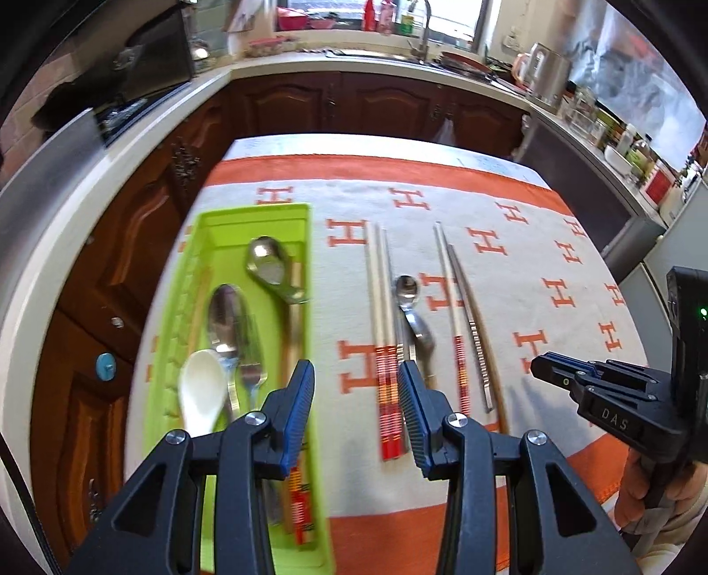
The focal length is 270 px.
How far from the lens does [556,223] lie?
0.370m

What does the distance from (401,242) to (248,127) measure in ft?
2.661

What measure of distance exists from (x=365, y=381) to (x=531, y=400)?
161 millimetres

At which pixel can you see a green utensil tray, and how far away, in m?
(212, 229), 0.250 m

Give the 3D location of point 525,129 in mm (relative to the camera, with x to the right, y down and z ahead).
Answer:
(687, -676, 759)

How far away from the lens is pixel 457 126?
2.643 ft

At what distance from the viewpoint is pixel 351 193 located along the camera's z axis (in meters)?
0.337

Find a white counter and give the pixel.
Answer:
(88,176)

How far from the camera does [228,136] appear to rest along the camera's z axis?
0.701 meters

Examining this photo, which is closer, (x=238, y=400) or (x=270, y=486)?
(x=270, y=486)

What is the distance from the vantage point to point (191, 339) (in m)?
0.203

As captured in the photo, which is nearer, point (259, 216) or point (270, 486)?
point (270, 486)

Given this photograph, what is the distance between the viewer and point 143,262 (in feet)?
1.163

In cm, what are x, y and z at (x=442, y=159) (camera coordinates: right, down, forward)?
(16.6, -25.8, 43.3)

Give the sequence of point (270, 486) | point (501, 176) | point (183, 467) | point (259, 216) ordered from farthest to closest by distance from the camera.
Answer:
point (501, 176) > point (259, 216) > point (270, 486) > point (183, 467)

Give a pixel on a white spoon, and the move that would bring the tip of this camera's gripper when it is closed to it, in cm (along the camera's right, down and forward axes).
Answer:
[201,392], offset (-11.3, 3.5, 4.4)

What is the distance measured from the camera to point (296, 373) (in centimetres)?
11.3

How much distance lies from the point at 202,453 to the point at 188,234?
0.288 metres

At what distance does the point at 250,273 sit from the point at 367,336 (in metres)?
0.127

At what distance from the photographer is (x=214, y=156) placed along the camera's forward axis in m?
0.614
